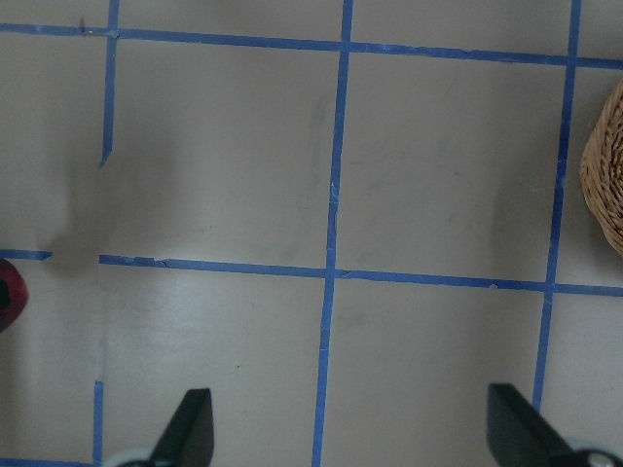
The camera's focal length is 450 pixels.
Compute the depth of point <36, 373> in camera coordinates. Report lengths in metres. 0.497 metres
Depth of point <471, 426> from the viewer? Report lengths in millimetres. 497 millimetres
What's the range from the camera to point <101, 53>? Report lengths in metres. 0.469 metres
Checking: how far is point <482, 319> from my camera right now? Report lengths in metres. 0.487 metres
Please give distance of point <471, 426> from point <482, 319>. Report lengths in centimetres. 12.0 centimetres
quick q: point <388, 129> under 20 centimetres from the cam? no
